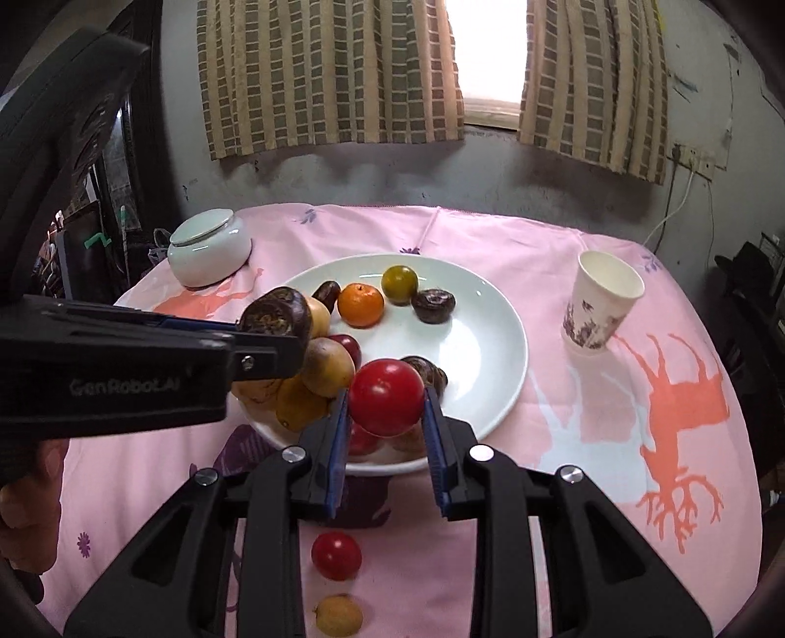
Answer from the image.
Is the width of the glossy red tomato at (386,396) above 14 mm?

yes

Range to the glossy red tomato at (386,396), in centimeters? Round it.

10 cm

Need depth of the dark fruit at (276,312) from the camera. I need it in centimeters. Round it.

14 cm

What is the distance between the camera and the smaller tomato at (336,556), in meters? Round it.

0.13 m

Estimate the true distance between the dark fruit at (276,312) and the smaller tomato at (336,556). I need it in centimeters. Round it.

14 cm

